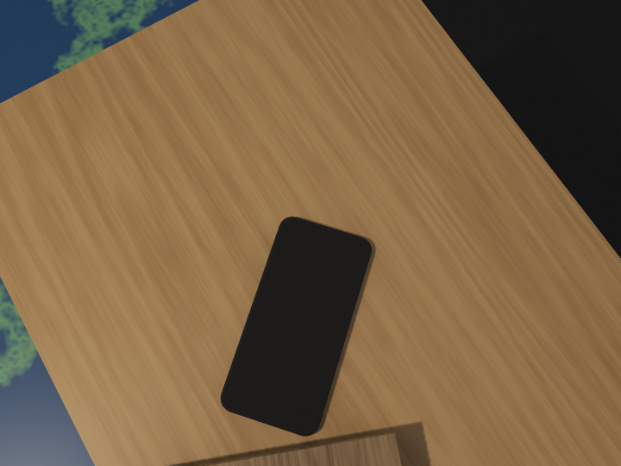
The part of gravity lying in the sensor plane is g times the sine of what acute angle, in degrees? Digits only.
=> 16
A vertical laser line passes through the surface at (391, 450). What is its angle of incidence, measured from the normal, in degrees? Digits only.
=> 0
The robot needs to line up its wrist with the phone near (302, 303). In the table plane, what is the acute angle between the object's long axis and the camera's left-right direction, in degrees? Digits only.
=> 72
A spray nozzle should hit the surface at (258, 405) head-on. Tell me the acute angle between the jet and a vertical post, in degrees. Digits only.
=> 0
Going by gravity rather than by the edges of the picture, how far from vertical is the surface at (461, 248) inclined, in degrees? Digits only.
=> 90
